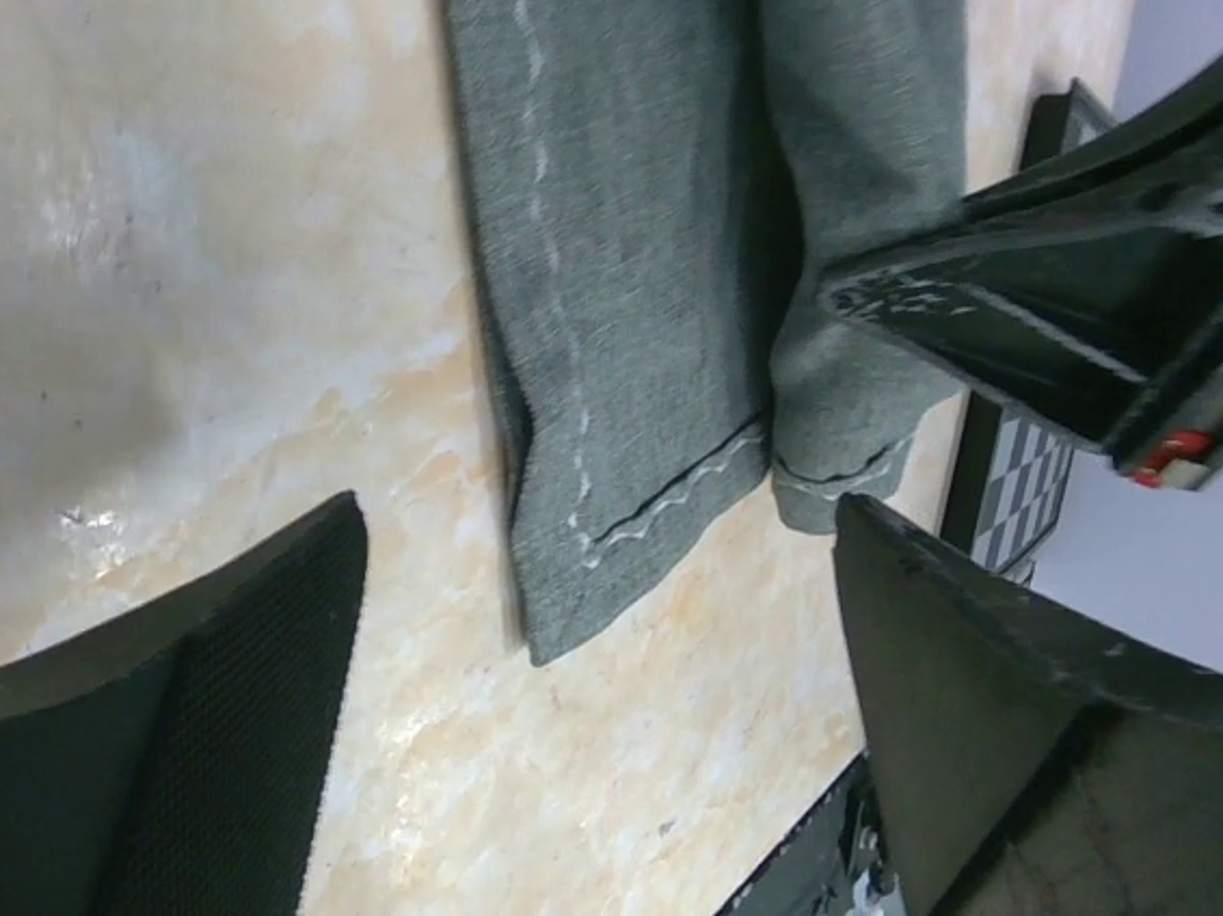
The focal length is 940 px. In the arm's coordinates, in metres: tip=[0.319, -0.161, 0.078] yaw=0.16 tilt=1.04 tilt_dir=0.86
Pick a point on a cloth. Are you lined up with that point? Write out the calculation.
Cloth: pixel (709, 31)
Where the gripper would land if lowered vertically: (348, 440)
Error right in the image ≈ 0.121 m
Error up in the image ≈ 0.086 m
Image right, in the arm's axes = (cos(yaw), sin(yaw)) = (cos(0.16), sin(0.16)) = (0.987, 0.159)
Image up, in the arm's axes = (-sin(yaw), cos(yaw)) = (-0.159, 0.987)
Move = error right · image right + error up · image up = 0.121 · (0.987, 0.159) + 0.086 · (-0.159, 0.987) = (0.106, 0.104) m
Target = tip + move = (0.319, -0.161) + (0.106, 0.104) = (0.425, -0.057) m
Length of the move = √(0.106² + 0.104²) = 0.148 m
Lined up (within 0.02 m)? 0.148 ≥ 0.02, so no
